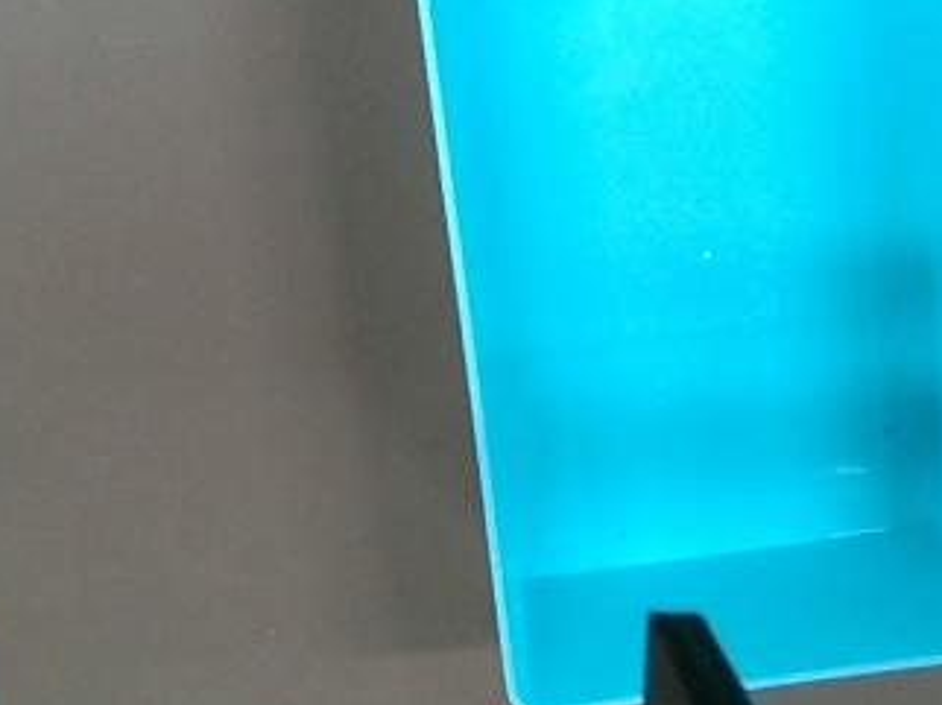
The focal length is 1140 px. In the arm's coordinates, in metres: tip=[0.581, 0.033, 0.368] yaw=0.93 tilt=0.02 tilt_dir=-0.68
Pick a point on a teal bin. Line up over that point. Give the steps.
Teal bin: pixel (759, 121)
Going straight down, the gripper lands at: (368, 247)
Error right in the picture ≈ 0.178 m
Error up in the picture ≈ 0.057 m
Picture right, in the arm's axes = (cos(yaw), sin(yaw)) = (cos(0.93), sin(0.93)) = (0.598, 0.802)
Picture up, in the arm's axes = (-sin(yaw), cos(yaw)) = (-0.802, 0.598)
Move = error right × picture right + error up × picture up = 0.178 × (0.598, 0.802) + 0.057 × (-0.802, 0.598) = (0.061, 0.177) m
Target = tip + move = (0.581, 0.033) + (0.061, 0.177) = (0.642, 0.210) m
Distance to move = √(0.061² + 0.177²) = 0.187 m
Lined up before the move (within 0.02 m)? 0.187 ≥ 0.02, so no
